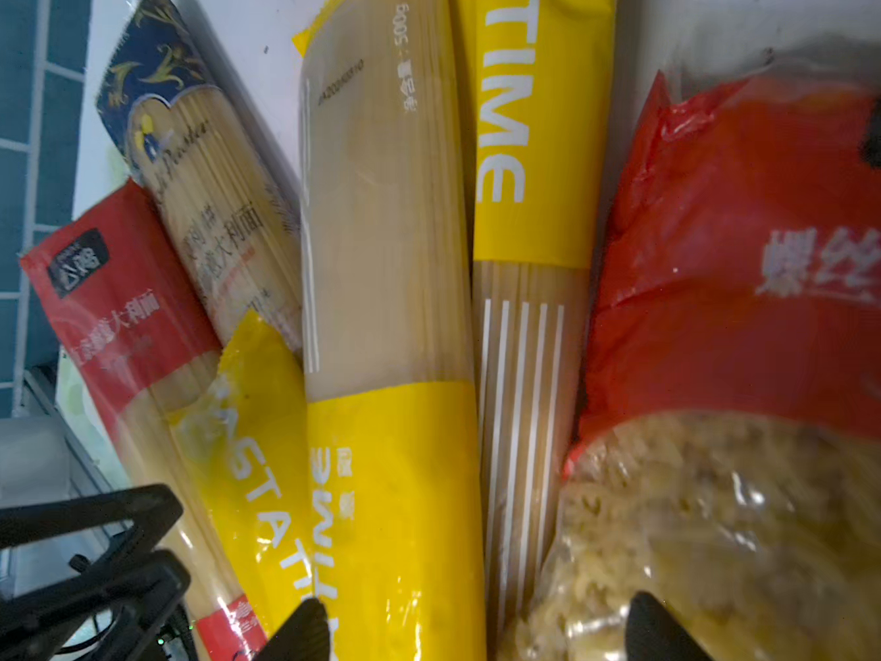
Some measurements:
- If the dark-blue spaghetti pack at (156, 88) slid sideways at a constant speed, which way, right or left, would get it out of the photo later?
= right
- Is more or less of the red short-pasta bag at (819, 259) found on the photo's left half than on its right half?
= less
